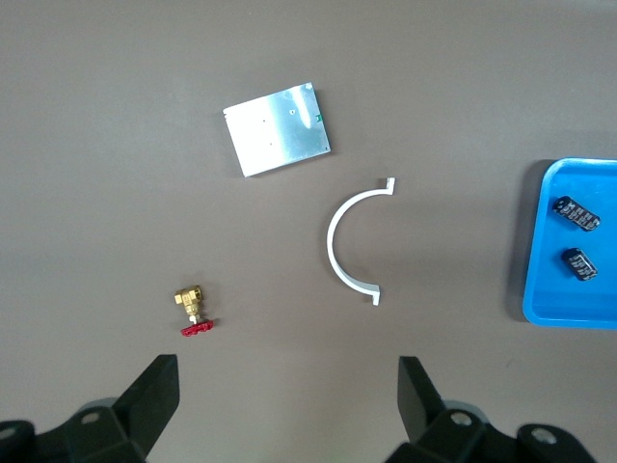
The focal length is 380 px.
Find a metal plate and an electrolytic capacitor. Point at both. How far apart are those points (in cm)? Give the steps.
Metal plate: at (277, 129), depth ≈ 52.6 cm
Electrolytic capacitor: at (564, 206), depth ≈ 55.5 cm
Offset in the image plane ≈ 44.1 cm
Depth offset = 55.5 - 52.6 = 2.9 cm
Straight-line distance = sqrt(offset in the image plane^2 + depth offset^2) = sqrt(44.1^2 + 2.9^2) = 44.2 cm
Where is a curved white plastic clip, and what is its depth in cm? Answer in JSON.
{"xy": [364, 288], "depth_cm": 58.4}
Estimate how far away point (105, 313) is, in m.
0.617
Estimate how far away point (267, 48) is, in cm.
54.3
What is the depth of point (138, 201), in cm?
58.4
